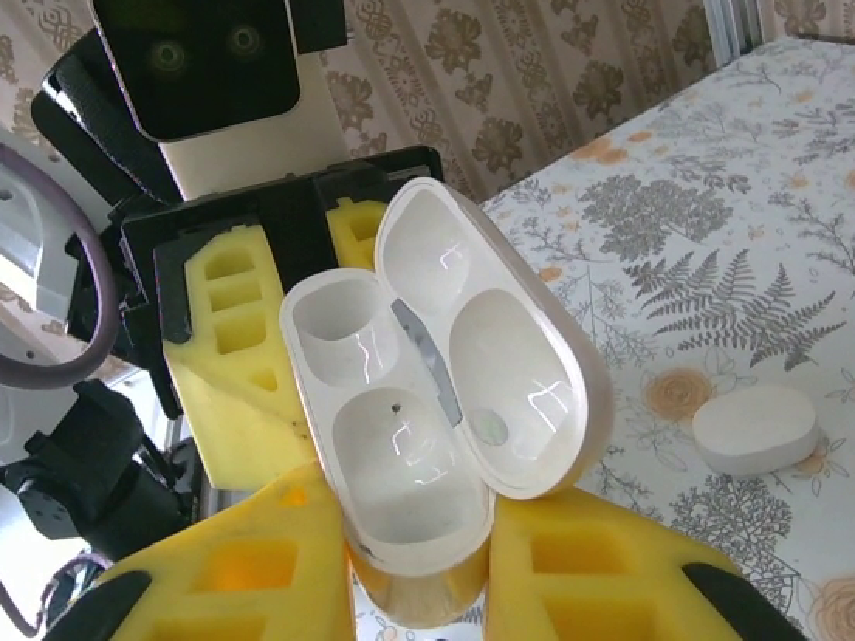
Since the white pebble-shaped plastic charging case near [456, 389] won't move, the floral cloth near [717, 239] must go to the left in the image to meet it.
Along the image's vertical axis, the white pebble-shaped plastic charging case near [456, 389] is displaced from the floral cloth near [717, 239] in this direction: down.
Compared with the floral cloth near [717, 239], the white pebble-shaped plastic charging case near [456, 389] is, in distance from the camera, closer.
